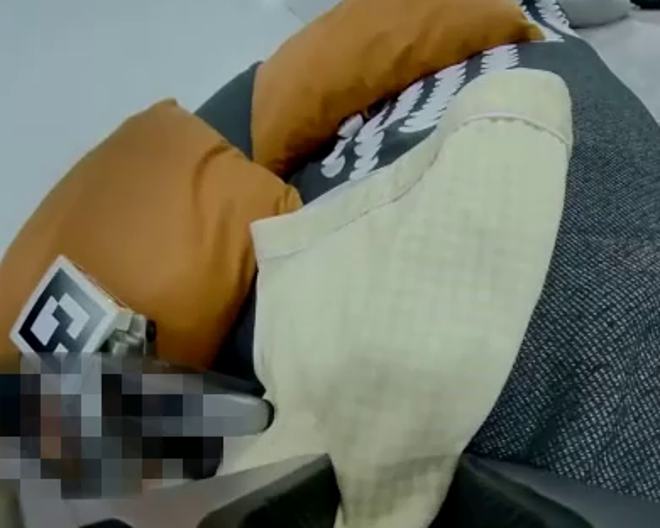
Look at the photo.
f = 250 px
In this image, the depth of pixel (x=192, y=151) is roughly 36.0 cm.
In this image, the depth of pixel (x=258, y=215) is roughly 35.8 cm.
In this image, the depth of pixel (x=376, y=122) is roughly 37.1 cm.
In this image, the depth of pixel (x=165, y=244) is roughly 30.3 cm.
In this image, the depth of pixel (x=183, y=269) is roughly 30.4 cm.
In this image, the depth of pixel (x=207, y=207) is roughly 33.2 cm.
